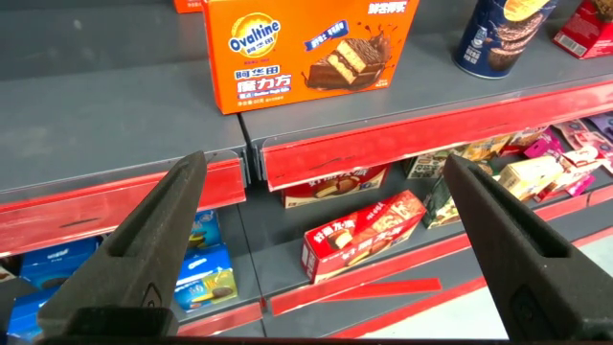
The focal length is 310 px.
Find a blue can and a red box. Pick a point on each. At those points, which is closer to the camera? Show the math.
Blue can: at (505, 22), depth ≈ 29.7 cm
Red box: at (354, 238), depth ≈ 53.6 cm
Comparison: 29.7 < 53.6
Answer: blue can
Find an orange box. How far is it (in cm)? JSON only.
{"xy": [299, 51], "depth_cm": 25.2}
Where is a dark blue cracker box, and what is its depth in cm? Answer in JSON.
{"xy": [205, 287], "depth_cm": 49.2}
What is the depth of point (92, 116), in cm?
26.8
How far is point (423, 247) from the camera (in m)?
0.658
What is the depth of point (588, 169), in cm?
69.4
